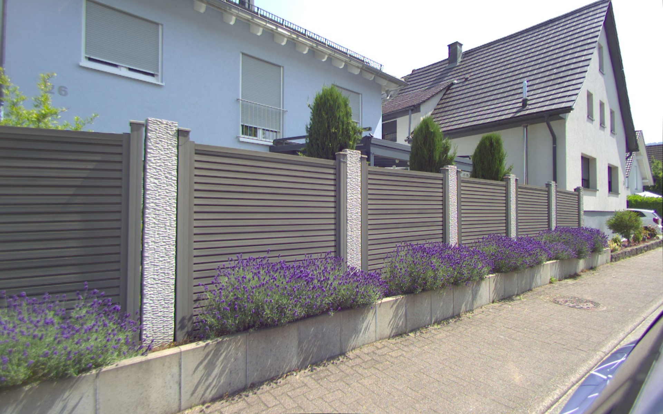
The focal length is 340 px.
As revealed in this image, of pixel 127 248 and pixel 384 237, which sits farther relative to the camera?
pixel 384 237

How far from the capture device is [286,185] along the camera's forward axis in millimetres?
3809

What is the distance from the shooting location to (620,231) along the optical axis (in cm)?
1345

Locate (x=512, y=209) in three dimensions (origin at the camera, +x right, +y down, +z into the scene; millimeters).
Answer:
(3892, 142, 7182)

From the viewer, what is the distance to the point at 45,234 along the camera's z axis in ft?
8.57

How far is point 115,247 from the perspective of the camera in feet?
9.20

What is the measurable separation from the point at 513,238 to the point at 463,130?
25.4 feet

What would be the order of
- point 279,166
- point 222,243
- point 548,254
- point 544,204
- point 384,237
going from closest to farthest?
point 222,243 < point 279,166 < point 384,237 < point 548,254 < point 544,204

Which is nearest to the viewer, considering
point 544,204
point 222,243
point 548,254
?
point 222,243

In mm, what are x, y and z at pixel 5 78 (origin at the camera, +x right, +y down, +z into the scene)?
(-2904, -1083, 3094)

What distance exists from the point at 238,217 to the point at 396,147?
4.49 meters

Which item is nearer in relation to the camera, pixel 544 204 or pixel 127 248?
pixel 127 248

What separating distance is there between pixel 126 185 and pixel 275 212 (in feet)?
4.71

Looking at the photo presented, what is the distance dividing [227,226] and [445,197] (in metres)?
3.81

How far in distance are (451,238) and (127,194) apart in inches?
189

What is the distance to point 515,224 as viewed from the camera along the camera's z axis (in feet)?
23.7

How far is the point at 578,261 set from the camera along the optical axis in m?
7.72

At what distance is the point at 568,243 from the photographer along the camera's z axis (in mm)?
7451

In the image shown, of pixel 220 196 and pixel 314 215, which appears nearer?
pixel 220 196

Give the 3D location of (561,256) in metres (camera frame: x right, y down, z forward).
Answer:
(4.90, 1.07, 7.16)

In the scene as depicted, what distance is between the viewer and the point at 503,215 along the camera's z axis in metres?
6.99

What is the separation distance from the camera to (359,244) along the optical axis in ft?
14.5

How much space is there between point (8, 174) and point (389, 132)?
1600 centimetres
